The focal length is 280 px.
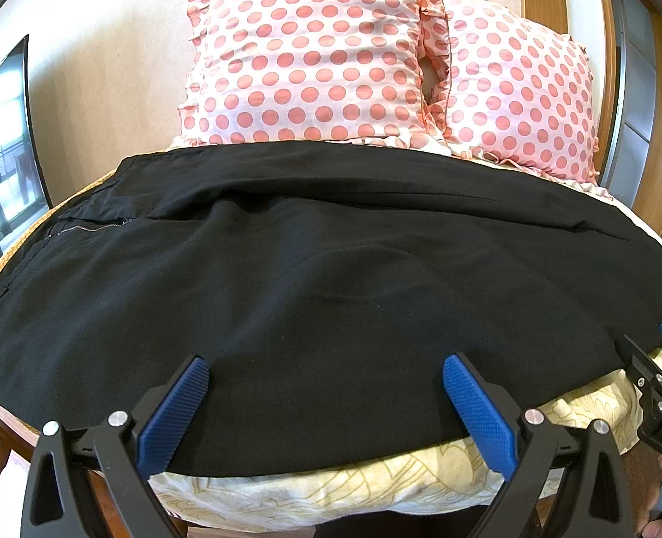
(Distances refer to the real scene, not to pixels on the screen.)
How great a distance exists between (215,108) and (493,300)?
1.653 feet

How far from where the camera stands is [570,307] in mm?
120

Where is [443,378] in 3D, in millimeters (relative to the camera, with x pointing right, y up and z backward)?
(45, -43, -101)

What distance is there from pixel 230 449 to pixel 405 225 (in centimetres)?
17.6

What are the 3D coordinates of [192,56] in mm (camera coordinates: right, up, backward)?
(-310, 485, -446)

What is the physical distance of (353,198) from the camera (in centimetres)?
22.7

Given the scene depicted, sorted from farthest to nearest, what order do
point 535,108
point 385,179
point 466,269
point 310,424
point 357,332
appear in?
point 535,108 > point 385,179 > point 466,269 > point 357,332 > point 310,424

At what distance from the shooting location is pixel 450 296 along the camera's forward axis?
127mm

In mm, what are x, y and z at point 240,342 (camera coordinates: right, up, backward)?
(-38, -31, -112)

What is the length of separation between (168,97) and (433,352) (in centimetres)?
73.0

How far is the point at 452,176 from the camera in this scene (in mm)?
273

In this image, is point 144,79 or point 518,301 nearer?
point 518,301

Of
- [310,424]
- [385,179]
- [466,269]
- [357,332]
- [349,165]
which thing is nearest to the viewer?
[310,424]

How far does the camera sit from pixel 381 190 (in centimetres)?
22.6

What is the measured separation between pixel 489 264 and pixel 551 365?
7.8 centimetres

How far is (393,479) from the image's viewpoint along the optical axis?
78 mm

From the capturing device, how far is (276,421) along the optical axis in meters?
0.089

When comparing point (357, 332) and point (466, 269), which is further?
point (466, 269)

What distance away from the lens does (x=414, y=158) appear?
31.3cm

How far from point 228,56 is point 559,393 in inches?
23.52

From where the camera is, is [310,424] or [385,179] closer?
[310,424]

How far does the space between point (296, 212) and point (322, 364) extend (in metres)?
0.127

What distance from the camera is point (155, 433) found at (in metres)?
0.059
